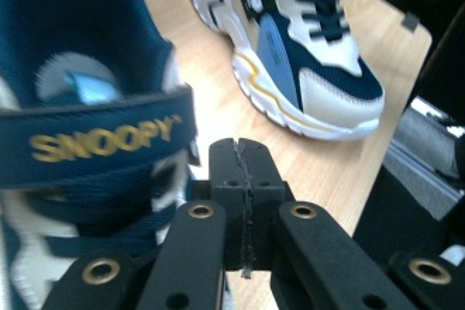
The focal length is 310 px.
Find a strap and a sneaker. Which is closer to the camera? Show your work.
Strap: at (40, 147), depth ≈ 7.9 cm
Sneaker: at (309, 83), depth ≈ 21.3 cm
Comparison: 7.9 < 21.3
Answer: strap
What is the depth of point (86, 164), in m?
0.083
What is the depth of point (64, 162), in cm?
8.1
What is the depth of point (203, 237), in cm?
6.7
